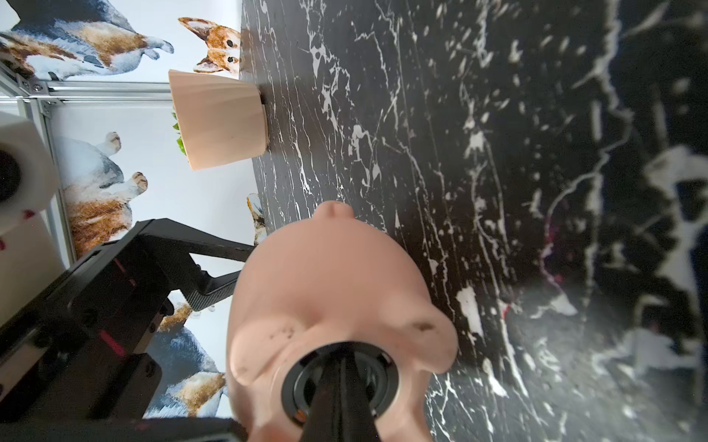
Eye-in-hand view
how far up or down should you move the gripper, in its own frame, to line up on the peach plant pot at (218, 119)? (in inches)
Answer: Move the gripper 2.2 inches up.
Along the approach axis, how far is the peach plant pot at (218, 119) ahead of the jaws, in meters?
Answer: 0.312 meters more.
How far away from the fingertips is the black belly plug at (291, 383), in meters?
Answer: 0.022 meters, roughly.
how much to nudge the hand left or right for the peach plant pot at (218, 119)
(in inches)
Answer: Approximately 7.1 inches to the left.
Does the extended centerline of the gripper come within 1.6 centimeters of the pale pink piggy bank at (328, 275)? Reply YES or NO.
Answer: NO
